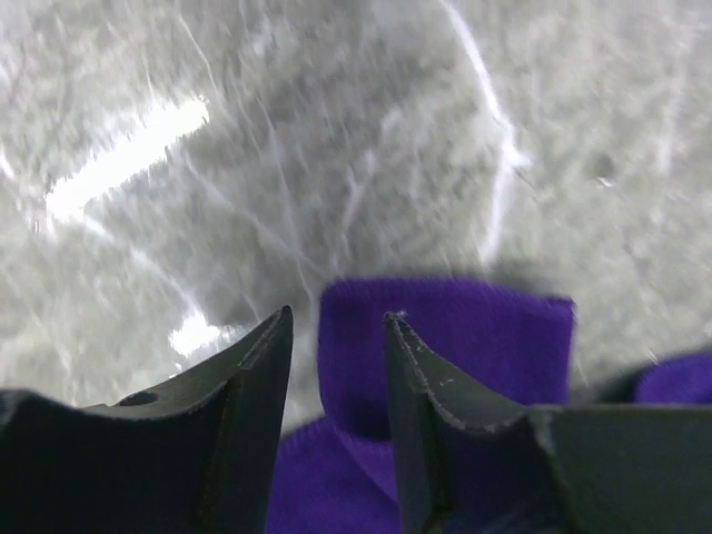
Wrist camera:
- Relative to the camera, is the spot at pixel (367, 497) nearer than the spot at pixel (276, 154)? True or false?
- false
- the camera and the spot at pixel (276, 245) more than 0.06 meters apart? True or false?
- true
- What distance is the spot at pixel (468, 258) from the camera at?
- 0.165 meters
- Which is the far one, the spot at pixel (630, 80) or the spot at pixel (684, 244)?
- the spot at pixel (684, 244)
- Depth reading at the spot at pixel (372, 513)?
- 0.193 meters
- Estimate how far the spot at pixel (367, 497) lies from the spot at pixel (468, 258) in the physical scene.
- 0.113 meters
